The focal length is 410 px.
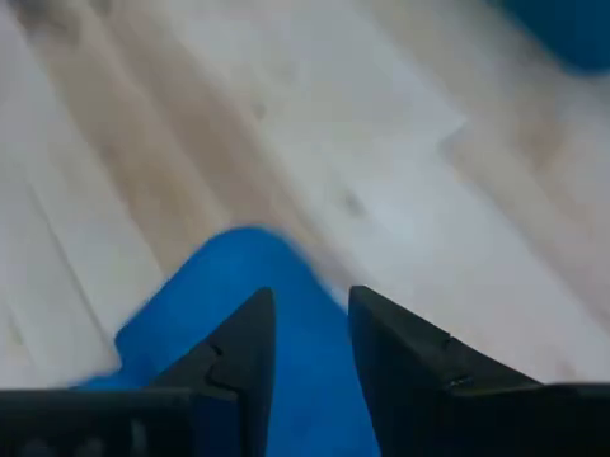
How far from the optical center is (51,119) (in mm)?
236

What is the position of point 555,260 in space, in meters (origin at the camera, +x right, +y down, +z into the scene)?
(0.109, 0.014, 0.189)

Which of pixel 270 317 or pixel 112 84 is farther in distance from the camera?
pixel 112 84

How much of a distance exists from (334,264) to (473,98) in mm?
107

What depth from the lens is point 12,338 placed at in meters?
0.208

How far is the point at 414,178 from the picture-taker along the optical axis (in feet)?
0.668

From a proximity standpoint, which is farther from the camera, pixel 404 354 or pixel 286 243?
pixel 286 243

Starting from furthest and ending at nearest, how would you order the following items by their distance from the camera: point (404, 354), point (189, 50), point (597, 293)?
point (189, 50)
point (597, 293)
point (404, 354)

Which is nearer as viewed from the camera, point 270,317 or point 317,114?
point 270,317

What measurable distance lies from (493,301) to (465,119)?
0.287 feet

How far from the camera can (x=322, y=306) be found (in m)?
0.193

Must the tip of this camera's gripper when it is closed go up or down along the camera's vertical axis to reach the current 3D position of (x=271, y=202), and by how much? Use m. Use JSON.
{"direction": "up", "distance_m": 0.032}

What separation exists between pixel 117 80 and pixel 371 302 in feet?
0.715

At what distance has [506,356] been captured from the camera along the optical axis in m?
0.183

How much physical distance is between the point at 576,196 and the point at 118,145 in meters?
0.233

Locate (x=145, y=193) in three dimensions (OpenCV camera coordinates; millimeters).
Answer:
(-88, -19, 218)

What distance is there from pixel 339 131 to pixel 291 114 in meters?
0.027

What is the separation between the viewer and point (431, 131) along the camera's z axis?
0.682 feet

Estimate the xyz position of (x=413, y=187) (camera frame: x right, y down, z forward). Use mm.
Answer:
(52, -20, 203)

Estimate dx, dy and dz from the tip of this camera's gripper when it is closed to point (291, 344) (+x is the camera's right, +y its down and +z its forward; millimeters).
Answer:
(-7, 35, 79)

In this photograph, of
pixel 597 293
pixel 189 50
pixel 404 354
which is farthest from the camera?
pixel 189 50

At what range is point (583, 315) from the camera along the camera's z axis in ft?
0.601

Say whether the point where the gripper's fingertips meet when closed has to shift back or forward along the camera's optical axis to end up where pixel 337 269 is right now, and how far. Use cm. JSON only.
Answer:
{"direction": "forward", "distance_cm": 8.8}

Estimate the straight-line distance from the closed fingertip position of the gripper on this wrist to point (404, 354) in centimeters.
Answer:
4.2

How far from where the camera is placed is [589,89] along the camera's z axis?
0.204m

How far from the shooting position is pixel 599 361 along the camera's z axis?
0.179 m

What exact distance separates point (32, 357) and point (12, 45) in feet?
0.665
